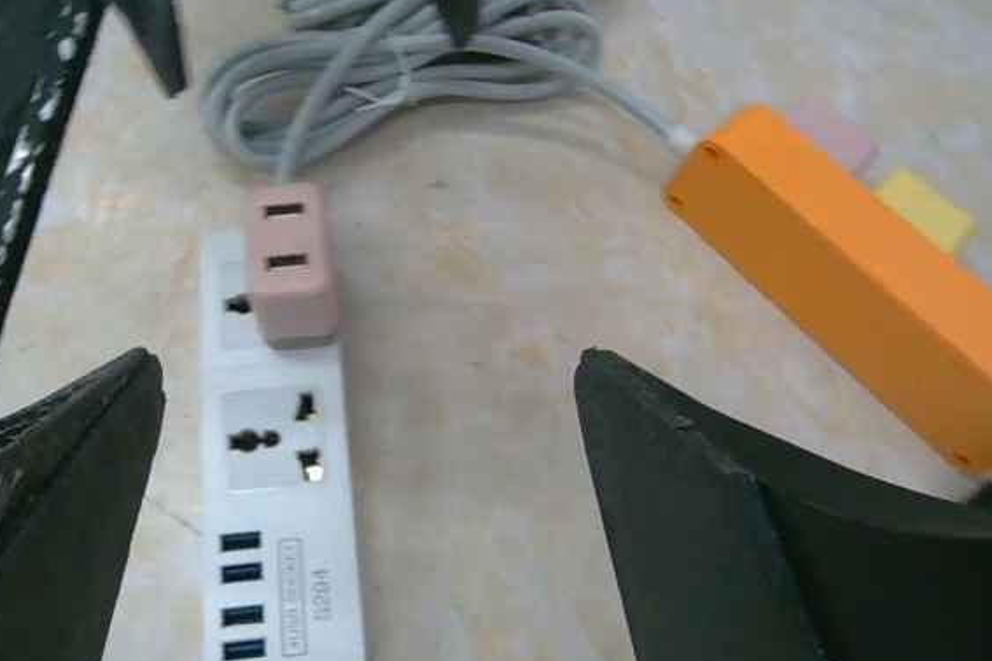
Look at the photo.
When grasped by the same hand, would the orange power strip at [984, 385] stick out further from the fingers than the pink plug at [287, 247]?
yes

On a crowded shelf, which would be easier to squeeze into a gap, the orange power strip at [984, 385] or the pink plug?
the pink plug

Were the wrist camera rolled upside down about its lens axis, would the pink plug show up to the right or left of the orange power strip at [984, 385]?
right

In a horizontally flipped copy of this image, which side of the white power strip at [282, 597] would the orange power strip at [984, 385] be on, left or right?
left

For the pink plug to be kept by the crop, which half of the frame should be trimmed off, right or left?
right

